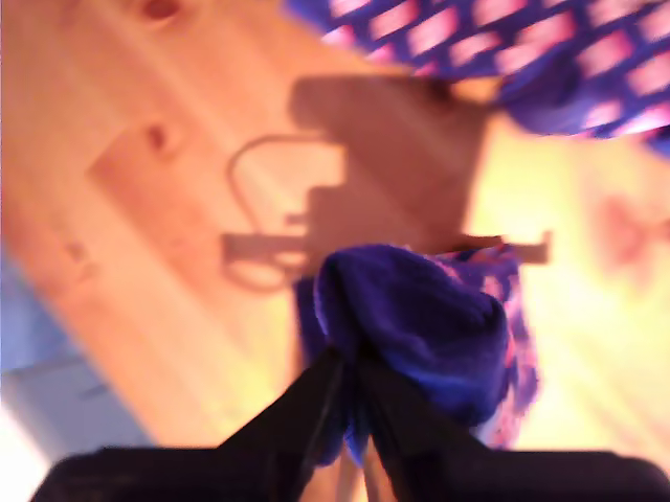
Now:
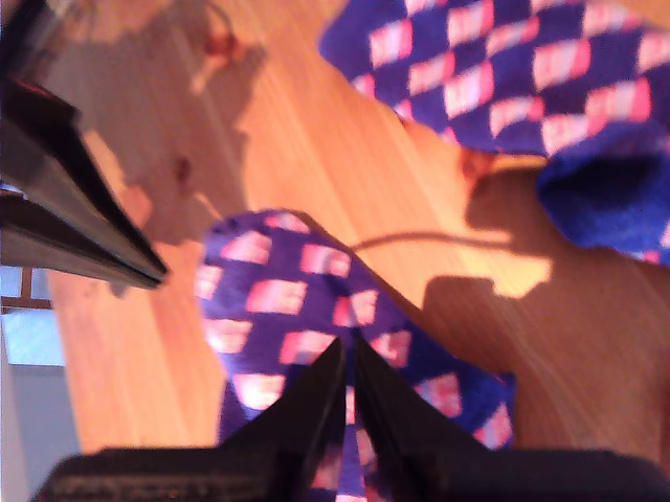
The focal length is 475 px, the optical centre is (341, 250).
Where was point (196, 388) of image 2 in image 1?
[241, 327]
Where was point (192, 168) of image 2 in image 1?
[167, 135]
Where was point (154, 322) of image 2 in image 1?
[174, 285]
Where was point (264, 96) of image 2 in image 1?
[229, 54]
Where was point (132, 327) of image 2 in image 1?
[150, 297]
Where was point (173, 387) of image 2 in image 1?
[216, 334]
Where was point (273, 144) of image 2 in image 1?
[254, 99]
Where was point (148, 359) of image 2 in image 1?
[179, 319]
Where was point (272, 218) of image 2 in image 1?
moved
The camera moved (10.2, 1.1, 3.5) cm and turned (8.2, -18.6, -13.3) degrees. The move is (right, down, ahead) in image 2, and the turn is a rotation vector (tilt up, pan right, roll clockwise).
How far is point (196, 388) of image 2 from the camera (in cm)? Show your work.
Match in image 1: (241, 327)
Lens distortion: small
Corrected for the turn = (241, 327) rotated by (-8.2, 18.6, 13.3) degrees = (372, 389)
Parallax in x = 372 - 196 = 176 px
Pixels from centre = 372 - 341 = 31 px
Depth = (focal length · move right - pixels from centre · move ahead) / parallax = (475 · 10.2 - 31 · 3.5) / 176 = (4845 - 108.5) / 176 = 4736.5 / 176 = 26.9 cm
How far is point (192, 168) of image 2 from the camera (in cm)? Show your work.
Match in image 1: (167, 135)
Lens distortion: small
Corrected for the turn = (167, 135) rotated by (-8.2, 18.6, 13.3) degrees = (350, 192)
Parallax in x = 350 - 192 = 158 px
Pixels from centre = 350 - 341 = 9 px
Depth = (focal length · move right - pixels from centre · move ahead) / parallax = (475 · 10.2 - 9 · 3.5) / 158 = (4845 - 31.5) / 158 = 4813.5 / 158 = 30.5 cm
